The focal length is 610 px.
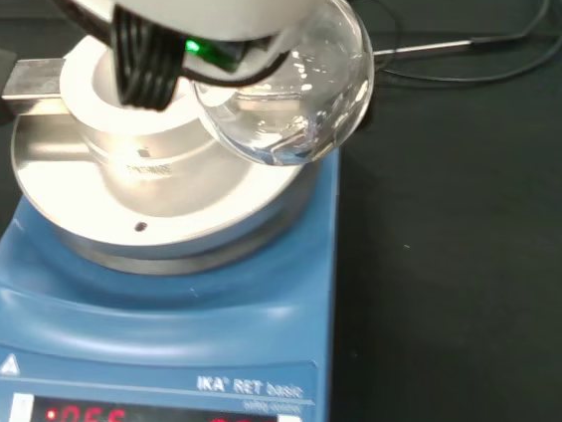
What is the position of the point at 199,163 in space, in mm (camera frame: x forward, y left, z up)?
(262, 35, 21)

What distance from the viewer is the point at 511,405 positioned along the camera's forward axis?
0.286 meters

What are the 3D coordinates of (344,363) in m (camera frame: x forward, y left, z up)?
(0.302, -0.031, -0.076)

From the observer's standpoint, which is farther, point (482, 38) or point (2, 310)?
point (482, 38)

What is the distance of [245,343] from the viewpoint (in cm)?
25.2

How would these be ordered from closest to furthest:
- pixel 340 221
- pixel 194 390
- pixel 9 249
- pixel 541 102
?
pixel 194 390 → pixel 9 249 → pixel 340 221 → pixel 541 102

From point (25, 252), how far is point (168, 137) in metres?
0.095

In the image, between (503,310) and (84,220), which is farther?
(503,310)

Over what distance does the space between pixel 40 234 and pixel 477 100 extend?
0.279 meters

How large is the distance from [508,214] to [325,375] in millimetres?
164

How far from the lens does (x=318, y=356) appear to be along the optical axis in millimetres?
247

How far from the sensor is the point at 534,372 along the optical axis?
295mm

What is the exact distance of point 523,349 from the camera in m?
0.302

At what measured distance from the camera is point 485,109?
1.292 ft

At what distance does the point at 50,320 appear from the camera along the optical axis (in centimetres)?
26.2

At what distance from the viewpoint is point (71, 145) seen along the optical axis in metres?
0.278

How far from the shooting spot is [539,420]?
28.2 centimetres

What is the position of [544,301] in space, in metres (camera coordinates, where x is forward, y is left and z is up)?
(0.315, -0.134, -0.046)

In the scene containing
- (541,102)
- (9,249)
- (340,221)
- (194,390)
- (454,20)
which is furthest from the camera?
(454,20)

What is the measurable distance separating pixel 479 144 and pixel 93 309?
0.813ft

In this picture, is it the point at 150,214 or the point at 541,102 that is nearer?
the point at 150,214

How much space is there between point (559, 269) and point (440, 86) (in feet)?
0.483

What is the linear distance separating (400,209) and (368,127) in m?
0.066
